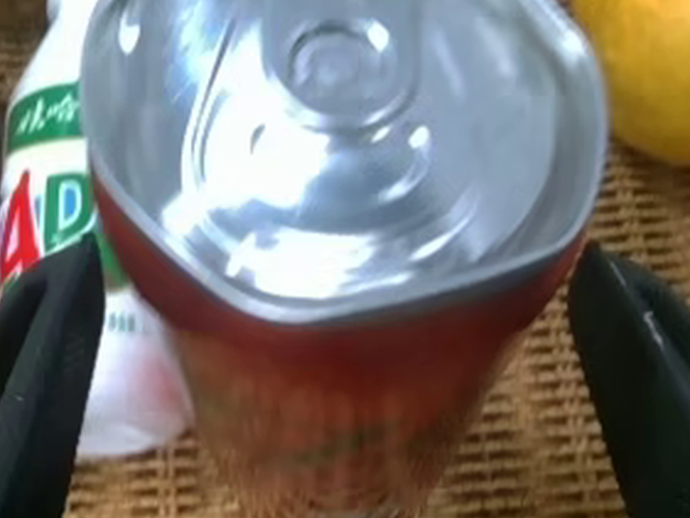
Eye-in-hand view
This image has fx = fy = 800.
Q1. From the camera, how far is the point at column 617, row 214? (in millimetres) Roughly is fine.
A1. around 253 mm

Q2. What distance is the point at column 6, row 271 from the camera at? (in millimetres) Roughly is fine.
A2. around 192 mm

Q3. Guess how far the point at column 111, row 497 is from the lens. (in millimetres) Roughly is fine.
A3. around 210 mm

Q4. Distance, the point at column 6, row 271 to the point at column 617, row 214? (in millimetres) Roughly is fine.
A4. around 179 mm

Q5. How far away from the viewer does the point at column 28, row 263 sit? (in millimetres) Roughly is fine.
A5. around 188 mm

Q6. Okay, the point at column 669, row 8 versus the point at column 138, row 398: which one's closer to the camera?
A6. the point at column 138, row 398

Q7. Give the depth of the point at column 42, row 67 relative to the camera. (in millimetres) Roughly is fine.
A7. around 216 mm

